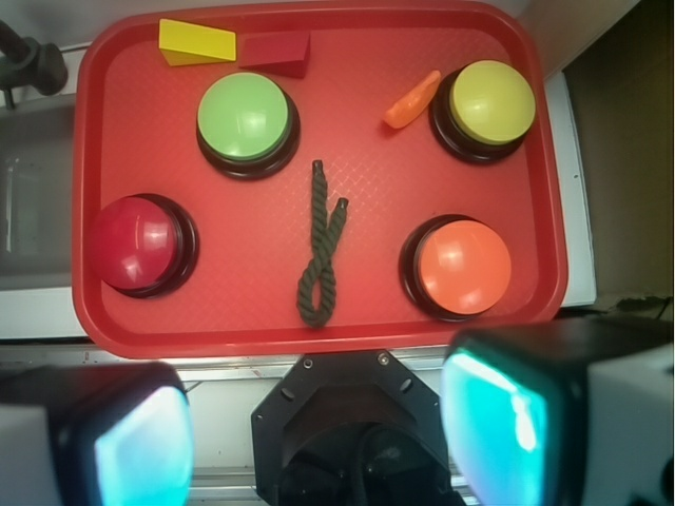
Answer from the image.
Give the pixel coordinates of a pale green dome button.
x=246, y=119

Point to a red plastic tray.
x=117, y=159

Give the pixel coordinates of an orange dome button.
x=463, y=266

